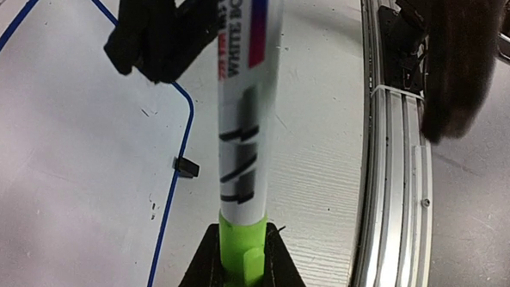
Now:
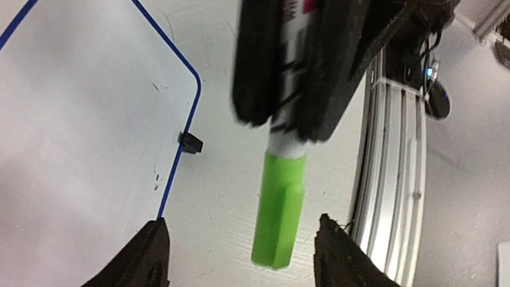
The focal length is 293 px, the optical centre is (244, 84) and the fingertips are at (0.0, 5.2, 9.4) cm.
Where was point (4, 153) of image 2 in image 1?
[3, 179]
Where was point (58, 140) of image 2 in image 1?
[55, 166]
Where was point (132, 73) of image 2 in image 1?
[120, 99]
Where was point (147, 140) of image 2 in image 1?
[140, 169]
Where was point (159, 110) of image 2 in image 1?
[151, 136]
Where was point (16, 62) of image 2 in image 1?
[1, 93]
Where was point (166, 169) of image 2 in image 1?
[162, 197]
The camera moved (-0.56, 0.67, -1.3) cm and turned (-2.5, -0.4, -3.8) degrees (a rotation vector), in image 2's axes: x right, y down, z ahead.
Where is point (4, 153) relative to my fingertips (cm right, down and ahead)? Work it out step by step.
Same point in image 1: (3, 179)
Lens distortion: too large to triangulate
Depth ≈ 13.8 cm
Right of the camera ≈ -15.1 cm
Down from the camera ≈ 4.4 cm
From the fingertips = (right, down, depth) - fingertips = (-15.1, 4.4, 13.8) - (0.0, 5.2, 9.4) = (-15.1, -0.8, 4.4) cm
Is that point where the fingertips would close? no
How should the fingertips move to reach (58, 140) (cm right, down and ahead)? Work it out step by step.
Same point in image 1: (55, 166)
Lens distortion: too large to triangulate
Depth ≈ 17.8 cm
Right of the camera ≈ -13.3 cm
Down from the camera ≈ 4.0 cm
From the fingertips = (right, down, depth) - fingertips = (-13.3, 4.0, 17.8) - (0.0, 5.2, 9.4) = (-13.3, -1.2, 8.4) cm
Is that point where the fingertips would close? no
